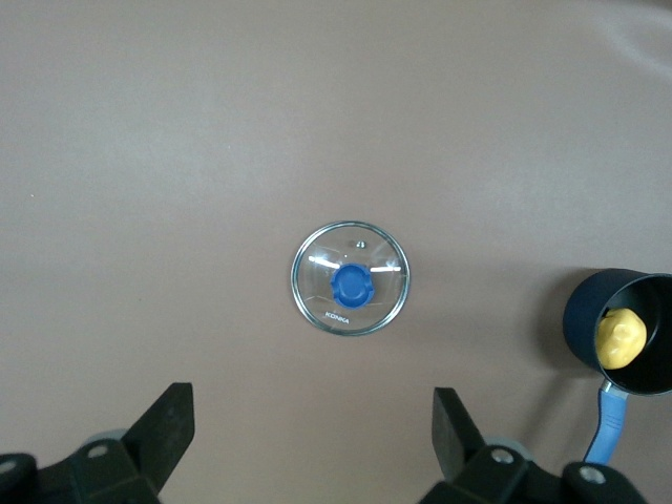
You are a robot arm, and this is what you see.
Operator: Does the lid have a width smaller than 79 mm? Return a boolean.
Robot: False
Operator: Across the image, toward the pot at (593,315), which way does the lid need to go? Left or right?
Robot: Right.
